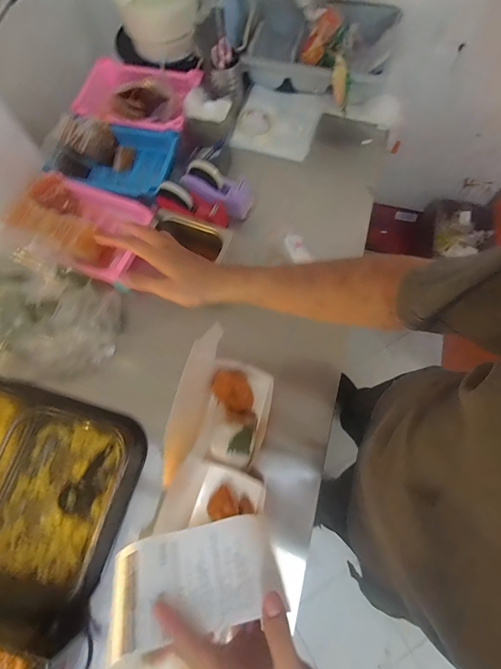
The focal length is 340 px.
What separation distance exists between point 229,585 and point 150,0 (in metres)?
1.241

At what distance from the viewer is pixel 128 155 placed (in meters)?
0.869

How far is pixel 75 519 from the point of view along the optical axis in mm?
617

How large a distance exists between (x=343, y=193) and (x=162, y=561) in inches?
30.77

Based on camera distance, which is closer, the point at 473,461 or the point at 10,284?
the point at 473,461

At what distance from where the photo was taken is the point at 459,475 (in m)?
0.285

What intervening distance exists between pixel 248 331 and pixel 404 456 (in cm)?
62.8

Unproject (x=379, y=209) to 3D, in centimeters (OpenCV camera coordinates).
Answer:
(59.6, -57.6, 156.2)

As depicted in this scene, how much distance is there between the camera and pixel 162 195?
2.515 ft

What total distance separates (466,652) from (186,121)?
96.0 centimetres

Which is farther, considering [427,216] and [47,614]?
[427,216]

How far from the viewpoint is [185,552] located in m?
0.318

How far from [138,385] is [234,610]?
0.521 m

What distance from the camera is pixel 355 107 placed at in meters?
0.863

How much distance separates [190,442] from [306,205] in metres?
0.593

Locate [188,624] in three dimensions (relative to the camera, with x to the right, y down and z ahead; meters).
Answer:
(-0.050, 0.235, 0.286)

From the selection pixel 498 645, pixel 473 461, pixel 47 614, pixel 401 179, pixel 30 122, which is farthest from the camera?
pixel 401 179

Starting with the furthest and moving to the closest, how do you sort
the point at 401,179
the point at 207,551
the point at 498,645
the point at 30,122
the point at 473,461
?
the point at 401,179
the point at 30,122
the point at 207,551
the point at 473,461
the point at 498,645

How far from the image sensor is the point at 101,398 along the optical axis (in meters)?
0.716

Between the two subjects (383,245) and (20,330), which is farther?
(383,245)

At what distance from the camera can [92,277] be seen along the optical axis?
0.720 m

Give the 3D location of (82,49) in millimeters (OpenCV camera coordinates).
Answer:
(-438, -745, 887)

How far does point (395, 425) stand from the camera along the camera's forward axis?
1.452ft
